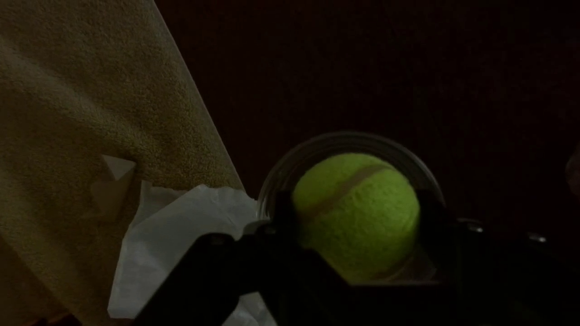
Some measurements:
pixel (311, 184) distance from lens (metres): 0.149
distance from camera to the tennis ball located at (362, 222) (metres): 0.134
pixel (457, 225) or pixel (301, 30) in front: pixel (457, 225)
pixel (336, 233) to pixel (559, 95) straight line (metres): 0.209
